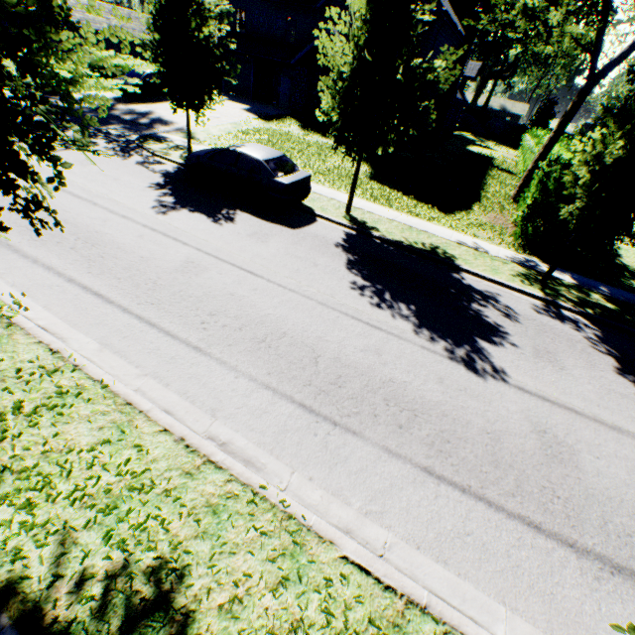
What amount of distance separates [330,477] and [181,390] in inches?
101

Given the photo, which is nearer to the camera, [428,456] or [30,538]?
[30,538]

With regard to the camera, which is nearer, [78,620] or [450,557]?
[78,620]

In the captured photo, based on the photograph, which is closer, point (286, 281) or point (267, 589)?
point (267, 589)

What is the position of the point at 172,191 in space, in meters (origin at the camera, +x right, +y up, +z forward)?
(-5.04, 4.35, 11.01)

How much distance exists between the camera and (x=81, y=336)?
5.33 m

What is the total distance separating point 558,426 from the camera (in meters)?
5.64

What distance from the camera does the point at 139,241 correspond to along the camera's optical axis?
26.3 ft

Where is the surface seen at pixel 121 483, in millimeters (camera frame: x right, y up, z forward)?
(-2234, -1894, 3619)

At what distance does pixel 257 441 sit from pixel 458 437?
3.17 metres

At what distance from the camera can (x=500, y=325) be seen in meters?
7.94

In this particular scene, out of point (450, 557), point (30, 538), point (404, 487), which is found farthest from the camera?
point (404, 487)

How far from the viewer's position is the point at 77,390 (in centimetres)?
443

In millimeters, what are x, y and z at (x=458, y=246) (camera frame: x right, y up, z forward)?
(5132, 2575, 11523)

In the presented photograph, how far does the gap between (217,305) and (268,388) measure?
238 cm

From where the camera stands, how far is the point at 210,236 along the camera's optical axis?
892 centimetres

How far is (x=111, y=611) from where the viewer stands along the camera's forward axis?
2816mm

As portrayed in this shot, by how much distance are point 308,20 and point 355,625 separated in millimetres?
33828

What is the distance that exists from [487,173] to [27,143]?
24.5m

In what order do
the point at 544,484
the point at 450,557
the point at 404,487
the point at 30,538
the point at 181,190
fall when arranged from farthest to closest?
1. the point at 181,190
2. the point at 544,484
3. the point at 404,487
4. the point at 450,557
5. the point at 30,538

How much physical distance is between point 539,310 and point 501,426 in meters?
5.21

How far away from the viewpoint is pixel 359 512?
394cm

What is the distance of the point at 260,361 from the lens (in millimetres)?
5594
